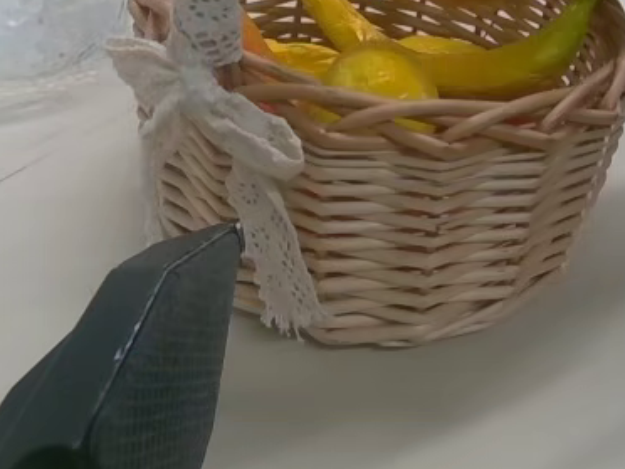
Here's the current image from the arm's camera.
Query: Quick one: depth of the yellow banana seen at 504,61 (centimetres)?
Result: 24.7 centimetres
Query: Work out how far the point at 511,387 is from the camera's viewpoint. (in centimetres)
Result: 24.4 centimetres
